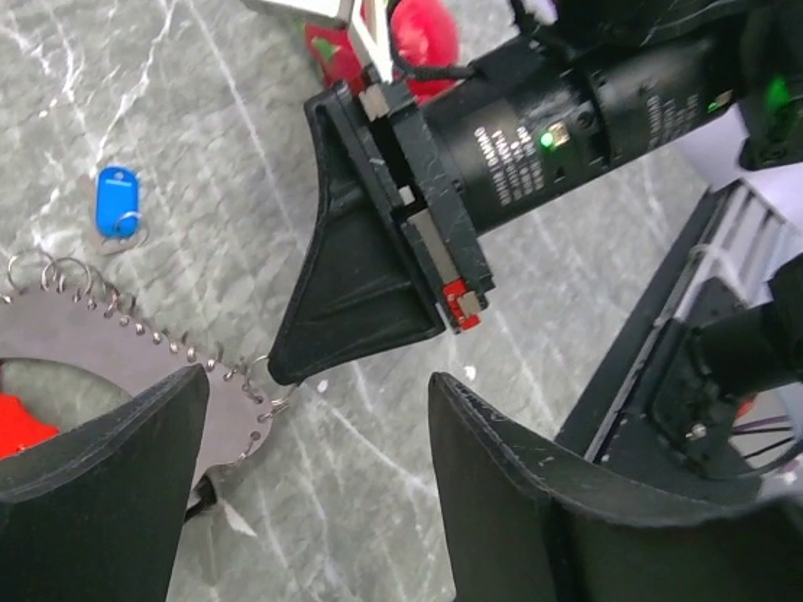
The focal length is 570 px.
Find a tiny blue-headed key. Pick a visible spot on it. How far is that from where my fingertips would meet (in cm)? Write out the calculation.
Where the fingertips would meet: pixel (315, 382), depth ≈ 14.9 cm
Tiny blue-headed key: pixel (116, 184), depth ≈ 32.1 cm
Forward = object depth - fingertip depth = 32.1 - 14.9 = 17.2 cm
Right of the fingertips ≈ -12.0 cm
Down from the fingertips ≈ -9.2 cm
Total distance = sqrt(forward^2 + right^2 + down^2) = sqrt(17.2^2 + (-12.0)^2 + (-9.2)^2) = 22.9 cm
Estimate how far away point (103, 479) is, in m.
0.087
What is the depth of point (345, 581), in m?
0.289
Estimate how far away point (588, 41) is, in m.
0.183
